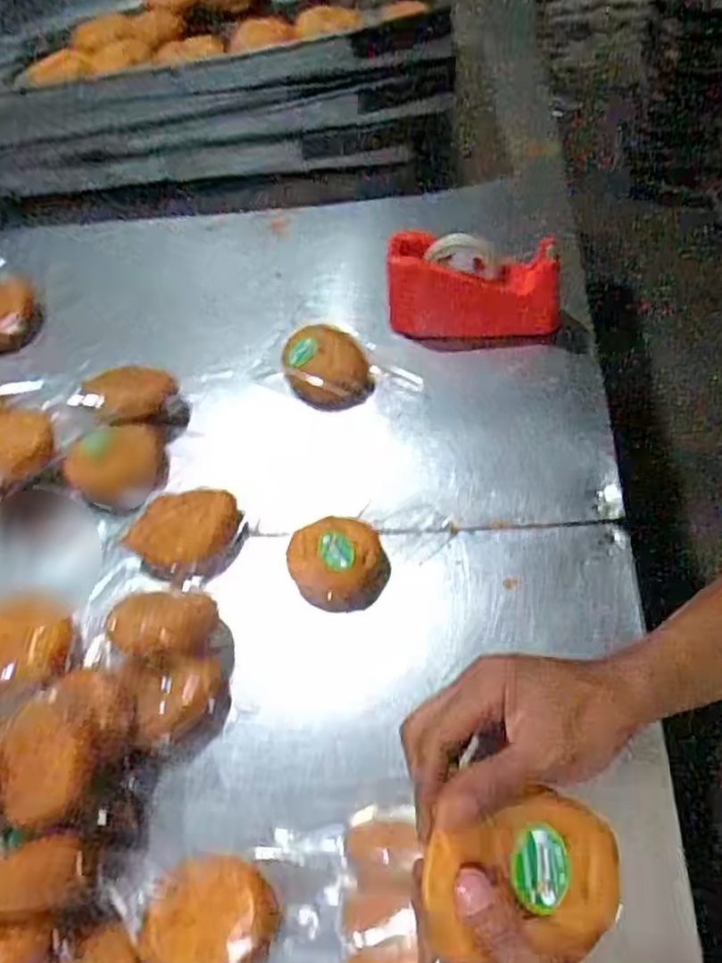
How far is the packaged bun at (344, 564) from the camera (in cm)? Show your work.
Endpoints: (286, 564), (389, 564)
True size ~ 10.1 cm
Size in pixels = 389 - 286 = 103 px
Focal length ~ 710 px
Depth = focal length * true size / size in pixels = 710 * 10.1 / 103 = 69.6 cm
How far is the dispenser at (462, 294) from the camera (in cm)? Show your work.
Endpoints: (387, 285), (560, 291)
True size ~ 20.2 cm
Size in pixels = sqrt((560 - 387)**2 + (291 - 285)**2) = 173 px
Depth = focal length * true size / size in pixels = 710 * 20.2 / 173 = 82.9 cm
